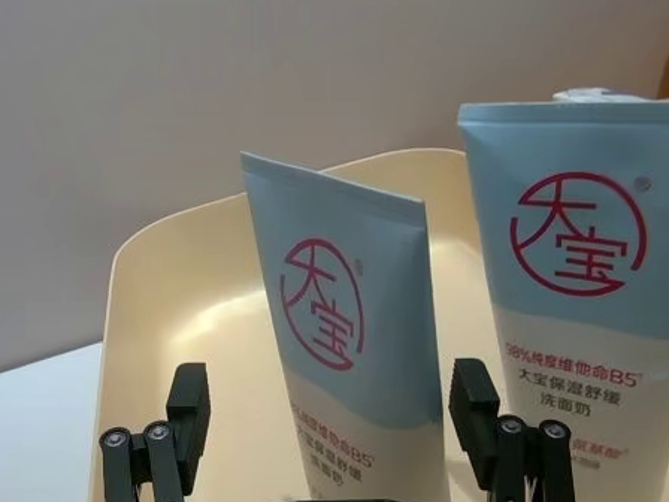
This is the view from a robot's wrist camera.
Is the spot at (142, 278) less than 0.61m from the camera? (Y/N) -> Y.
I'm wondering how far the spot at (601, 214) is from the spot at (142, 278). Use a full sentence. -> The spot at (142, 278) and the spot at (601, 214) sit about 0.298m from each other.
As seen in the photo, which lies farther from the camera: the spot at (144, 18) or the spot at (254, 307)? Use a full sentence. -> From the camera's viewpoint, the farther of the spot at (144, 18) and the spot at (254, 307) is the spot at (254, 307).
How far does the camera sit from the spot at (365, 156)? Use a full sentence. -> The distance between the lens and the spot at (365, 156) is 0.438m.
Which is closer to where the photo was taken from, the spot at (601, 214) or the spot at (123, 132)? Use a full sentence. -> In this photo, of the spot at (601, 214) and the spot at (123, 132), the one closer to the camera is the spot at (601, 214).
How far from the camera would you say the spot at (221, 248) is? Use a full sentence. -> The picture puts the spot at (221, 248) at a depth of 0.423m.
